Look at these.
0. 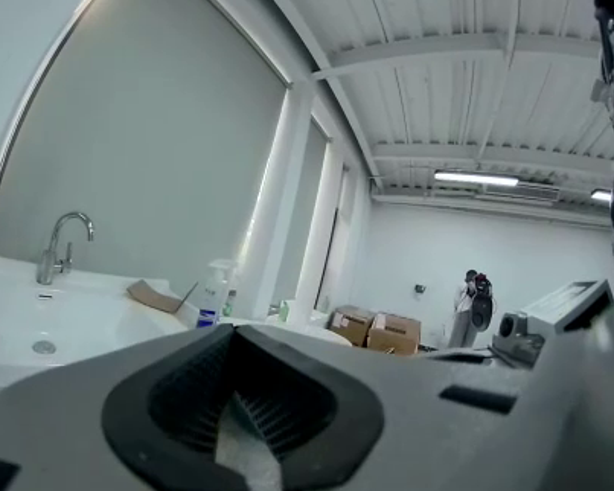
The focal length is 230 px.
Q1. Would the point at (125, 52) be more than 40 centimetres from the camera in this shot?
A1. yes

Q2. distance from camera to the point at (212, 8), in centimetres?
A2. Roughly 96.6 centimetres from the viewpoint.

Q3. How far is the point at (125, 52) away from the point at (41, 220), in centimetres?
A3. Straight line: 86.6 centimetres.

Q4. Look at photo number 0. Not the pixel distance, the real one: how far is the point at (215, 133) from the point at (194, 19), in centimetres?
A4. My estimate is 76.6 centimetres.

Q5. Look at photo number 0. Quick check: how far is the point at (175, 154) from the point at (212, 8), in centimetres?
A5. About 111.9 centimetres, straight-line.

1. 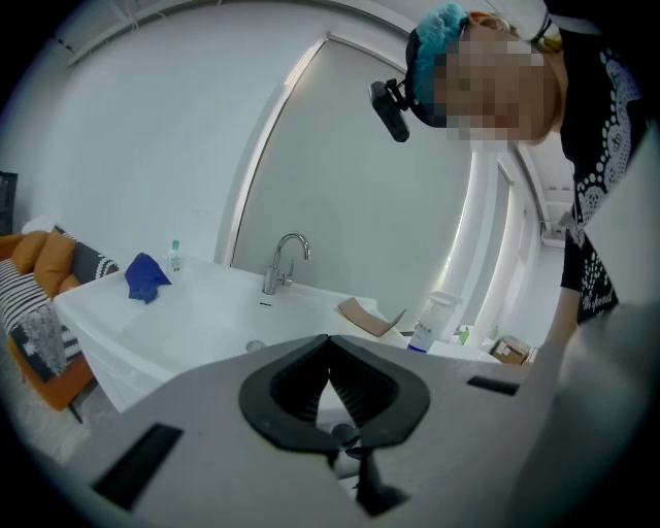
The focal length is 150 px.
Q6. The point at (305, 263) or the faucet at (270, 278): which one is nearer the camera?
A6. I'd say the faucet at (270, 278).

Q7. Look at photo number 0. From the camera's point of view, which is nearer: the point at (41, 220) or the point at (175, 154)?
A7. The point at (41, 220) is closer to the camera.

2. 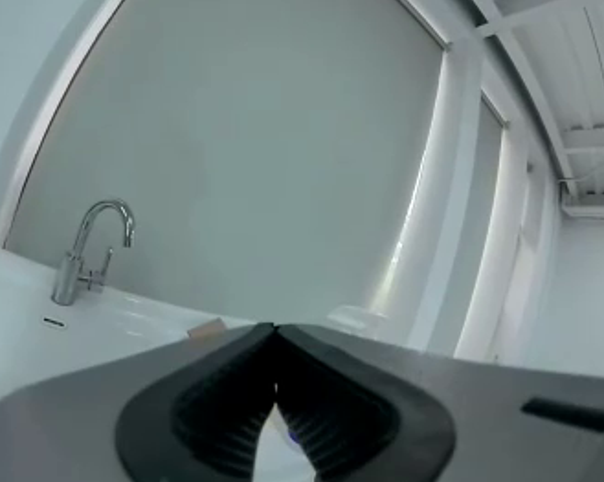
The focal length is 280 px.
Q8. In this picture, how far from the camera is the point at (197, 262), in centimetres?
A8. Maybe 86.4 centimetres.

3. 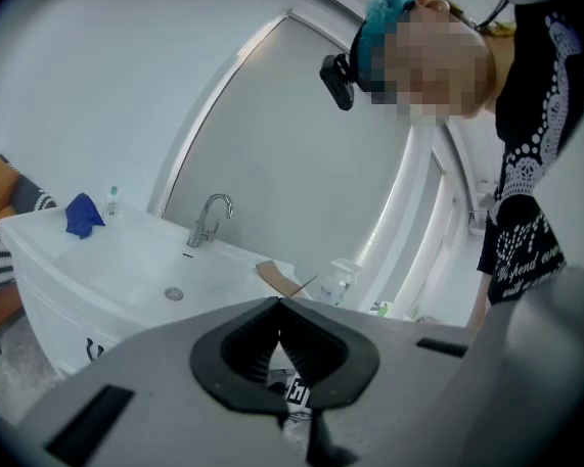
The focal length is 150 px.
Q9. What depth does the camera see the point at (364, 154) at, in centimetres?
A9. The camera is 109.3 centimetres from the point at (364, 154).

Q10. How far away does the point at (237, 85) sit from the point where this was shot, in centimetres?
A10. Roughly 63.2 centimetres from the viewpoint.

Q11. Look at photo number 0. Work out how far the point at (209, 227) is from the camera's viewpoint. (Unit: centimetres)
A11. About 134.3 centimetres from the camera.

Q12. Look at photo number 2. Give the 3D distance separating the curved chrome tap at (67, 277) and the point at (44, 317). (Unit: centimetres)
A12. Approximately 9.5 centimetres.

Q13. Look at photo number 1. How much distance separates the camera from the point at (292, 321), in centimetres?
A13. 51.6 centimetres, roughly.

